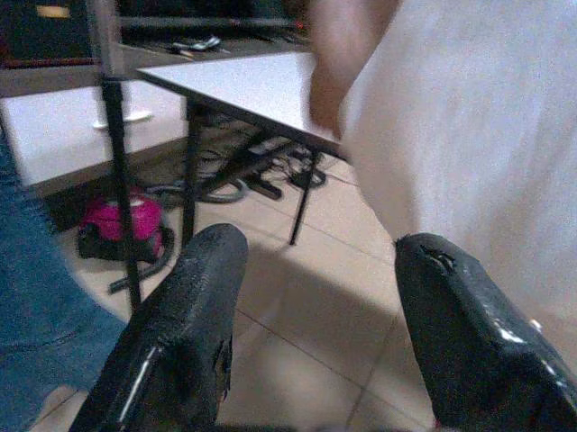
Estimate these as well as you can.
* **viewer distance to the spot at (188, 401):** 6cm
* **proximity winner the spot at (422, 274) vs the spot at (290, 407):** the spot at (422, 274)
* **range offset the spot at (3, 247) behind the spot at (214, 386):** 21cm
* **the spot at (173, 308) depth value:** 6cm
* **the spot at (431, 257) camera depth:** 8cm
